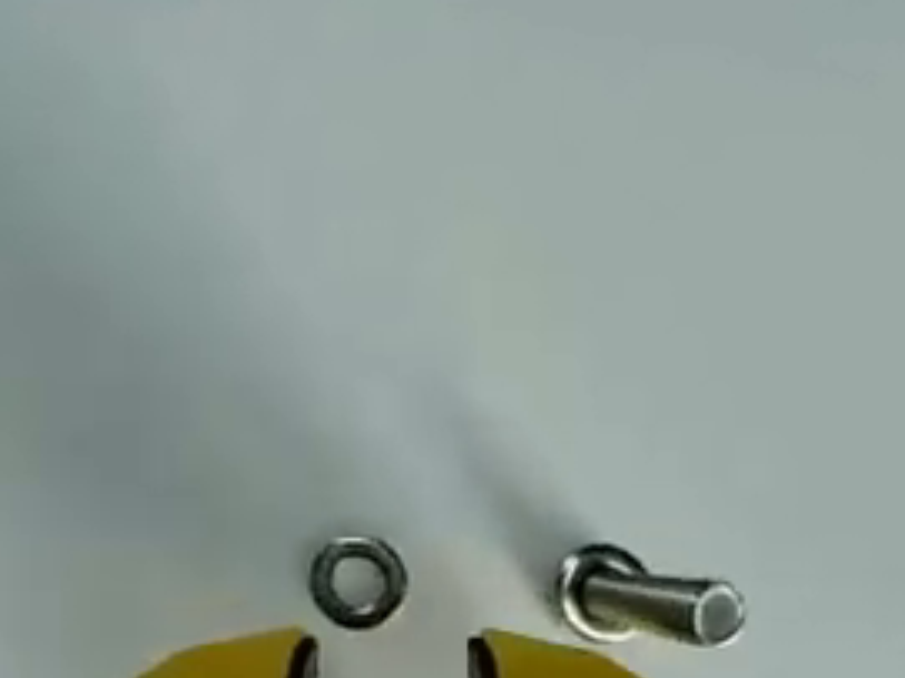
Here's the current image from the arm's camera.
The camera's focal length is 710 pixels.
Question: Please check if the silver washer at pixel <348, 549>'s width goes beyond 30 millimeters. (Y/N)
Answer: N

Question: What's the depth of the silver washer at pixel <348, 549> in this frame?
Answer: 141 millimeters

